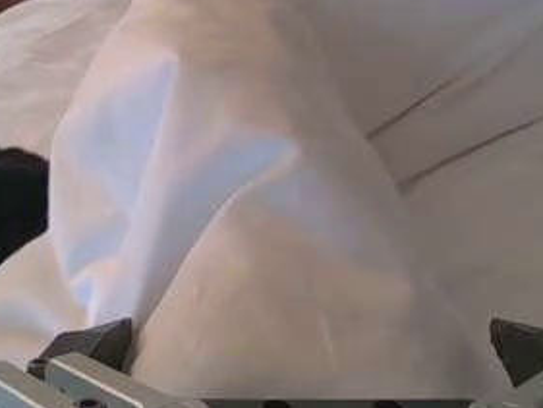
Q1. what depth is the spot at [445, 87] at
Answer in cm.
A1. 48 cm

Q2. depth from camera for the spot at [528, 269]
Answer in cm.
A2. 41 cm

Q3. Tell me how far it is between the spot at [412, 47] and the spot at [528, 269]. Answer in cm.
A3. 16 cm

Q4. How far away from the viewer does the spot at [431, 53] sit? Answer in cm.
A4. 47 cm

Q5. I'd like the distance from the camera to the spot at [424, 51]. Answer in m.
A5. 0.47 m

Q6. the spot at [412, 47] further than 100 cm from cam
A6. nope

